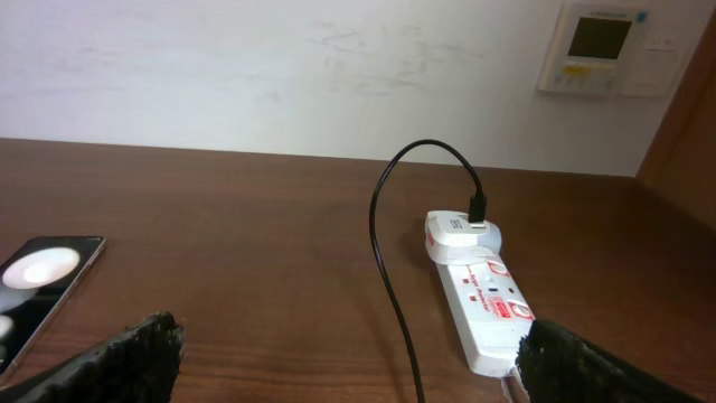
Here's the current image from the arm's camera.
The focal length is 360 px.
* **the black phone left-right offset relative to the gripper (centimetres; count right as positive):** -28.6
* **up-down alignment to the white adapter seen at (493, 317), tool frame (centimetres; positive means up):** -13.9
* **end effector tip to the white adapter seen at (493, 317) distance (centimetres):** 23.9
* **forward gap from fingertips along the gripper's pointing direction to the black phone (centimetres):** 19.9
